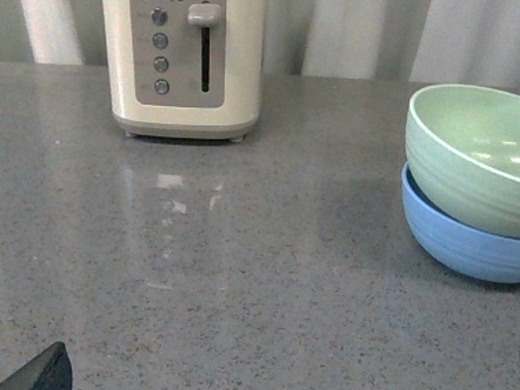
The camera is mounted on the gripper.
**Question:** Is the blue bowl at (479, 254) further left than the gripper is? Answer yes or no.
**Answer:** no

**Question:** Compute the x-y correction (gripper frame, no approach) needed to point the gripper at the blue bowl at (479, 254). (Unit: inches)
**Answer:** Move 5.4 inches right and 4.1 inches down.

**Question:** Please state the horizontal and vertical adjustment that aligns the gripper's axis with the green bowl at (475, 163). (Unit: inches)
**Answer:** Shift 4.8 inches right and 1.7 inches down.

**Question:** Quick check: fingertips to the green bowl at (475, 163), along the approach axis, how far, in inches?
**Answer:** About 8.4 inches, forward only.

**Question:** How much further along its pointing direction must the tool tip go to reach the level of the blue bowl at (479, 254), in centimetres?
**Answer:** The blue bowl at (479, 254): 21.6 centimetres.

